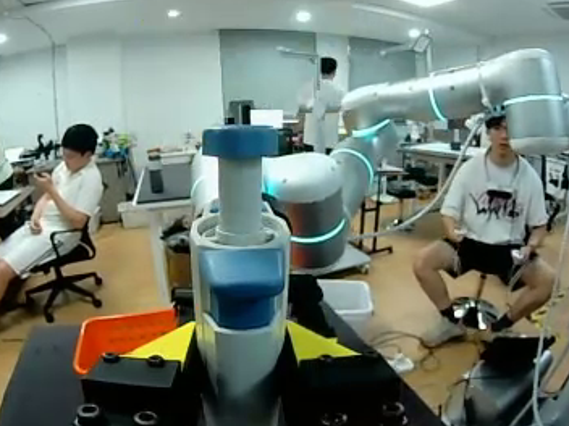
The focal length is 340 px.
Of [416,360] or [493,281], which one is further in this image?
[493,281]

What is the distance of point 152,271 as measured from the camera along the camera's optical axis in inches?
100.72

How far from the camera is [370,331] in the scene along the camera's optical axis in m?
1.833

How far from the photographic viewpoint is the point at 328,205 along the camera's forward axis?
0.466m

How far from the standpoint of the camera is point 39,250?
64.66 inches

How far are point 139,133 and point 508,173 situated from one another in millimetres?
4748

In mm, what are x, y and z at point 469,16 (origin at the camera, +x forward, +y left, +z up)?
(3988, -2899, 2842)

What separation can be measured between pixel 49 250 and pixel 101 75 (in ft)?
11.419

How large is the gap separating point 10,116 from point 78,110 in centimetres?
122.6

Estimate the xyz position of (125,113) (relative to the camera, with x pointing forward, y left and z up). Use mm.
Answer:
(4538, 2331, 1476)

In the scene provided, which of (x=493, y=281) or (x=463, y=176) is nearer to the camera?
(x=463, y=176)

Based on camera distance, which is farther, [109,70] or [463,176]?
[109,70]

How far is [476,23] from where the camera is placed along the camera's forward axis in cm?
428.7

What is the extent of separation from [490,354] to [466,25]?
542.7 cm

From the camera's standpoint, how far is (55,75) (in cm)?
397.1

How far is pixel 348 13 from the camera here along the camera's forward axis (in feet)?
13.656

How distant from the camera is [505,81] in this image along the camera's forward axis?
0.476m
